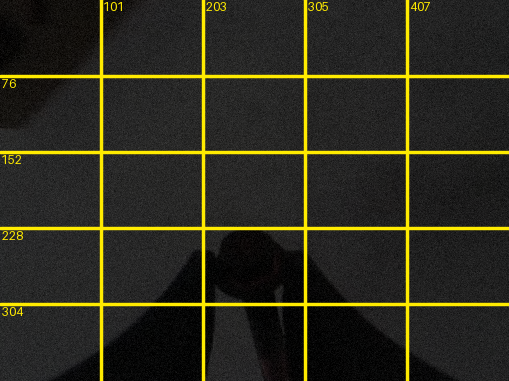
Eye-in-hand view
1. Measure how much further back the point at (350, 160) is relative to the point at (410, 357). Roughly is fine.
108 mm.
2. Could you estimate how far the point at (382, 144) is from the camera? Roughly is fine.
Roughly 171 mm.
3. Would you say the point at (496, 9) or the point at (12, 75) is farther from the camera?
Probably the point at (12, 75).
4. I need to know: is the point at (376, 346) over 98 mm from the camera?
Nope.
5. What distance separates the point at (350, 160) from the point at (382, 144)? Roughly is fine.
About 15 mm.
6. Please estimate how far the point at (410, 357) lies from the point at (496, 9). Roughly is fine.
Somewhere around 131 mm.
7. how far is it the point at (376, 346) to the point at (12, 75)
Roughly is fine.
They're about 234 mm apart.
